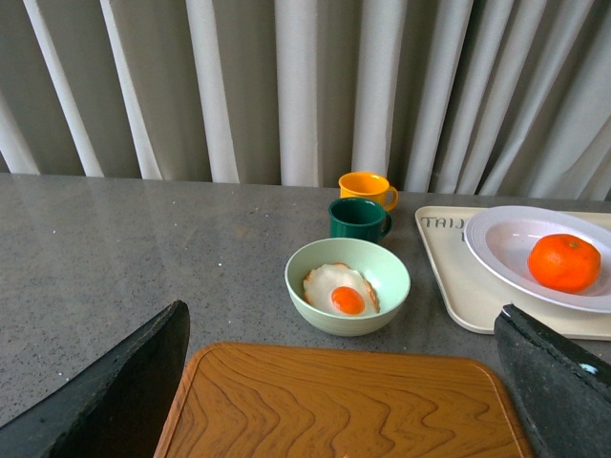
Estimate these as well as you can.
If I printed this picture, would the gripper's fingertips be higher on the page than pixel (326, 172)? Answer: no
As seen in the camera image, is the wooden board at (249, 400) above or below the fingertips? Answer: below
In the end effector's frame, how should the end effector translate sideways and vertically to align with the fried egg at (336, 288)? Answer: right by 2.6 cm and down by 19.4 cm
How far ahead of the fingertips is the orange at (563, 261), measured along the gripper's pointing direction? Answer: 27.9 cm
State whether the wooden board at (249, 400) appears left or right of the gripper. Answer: left
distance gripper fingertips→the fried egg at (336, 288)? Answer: 32.4 cm
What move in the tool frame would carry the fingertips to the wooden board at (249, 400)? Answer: left by 5.6 cm, down by 21.3 cm and forward by 13.1 cm
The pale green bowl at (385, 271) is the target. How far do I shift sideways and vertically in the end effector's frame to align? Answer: right by 8.3 cm and down by 18.6 cm
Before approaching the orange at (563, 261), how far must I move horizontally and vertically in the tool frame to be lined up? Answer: right by 28.6 cm and down by 17.3 cm
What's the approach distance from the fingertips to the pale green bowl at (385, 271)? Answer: 27.9 cm
